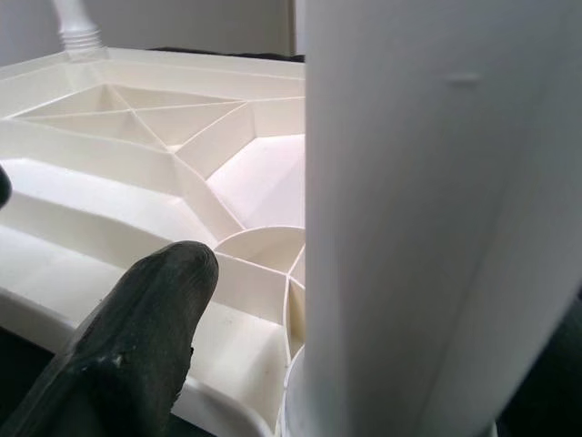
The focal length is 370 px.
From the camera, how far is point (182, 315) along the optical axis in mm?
72

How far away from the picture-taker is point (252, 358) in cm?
13.5

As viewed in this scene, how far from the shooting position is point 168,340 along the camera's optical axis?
0.214ft

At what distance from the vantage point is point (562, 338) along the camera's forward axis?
0.060 meters

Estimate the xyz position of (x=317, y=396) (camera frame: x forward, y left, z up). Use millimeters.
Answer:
(73, -6, -36)

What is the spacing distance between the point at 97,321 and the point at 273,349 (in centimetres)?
8.7

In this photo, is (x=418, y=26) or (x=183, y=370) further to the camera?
(x=183, y=370)

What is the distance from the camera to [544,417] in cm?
5.8

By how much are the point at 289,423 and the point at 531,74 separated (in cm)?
7.9

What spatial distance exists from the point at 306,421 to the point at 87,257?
15.4 cm

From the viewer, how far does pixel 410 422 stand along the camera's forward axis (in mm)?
64

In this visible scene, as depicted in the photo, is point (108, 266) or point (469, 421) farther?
point (108, 266)

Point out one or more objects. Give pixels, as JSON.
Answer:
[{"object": "leg", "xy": [427, 209]}]

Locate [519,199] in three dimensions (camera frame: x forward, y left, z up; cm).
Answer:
(5.4, -3.4, 0.2)

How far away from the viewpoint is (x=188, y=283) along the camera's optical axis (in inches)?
3.06

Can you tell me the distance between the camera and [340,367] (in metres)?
0.065

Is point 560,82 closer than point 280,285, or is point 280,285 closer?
point 560,82
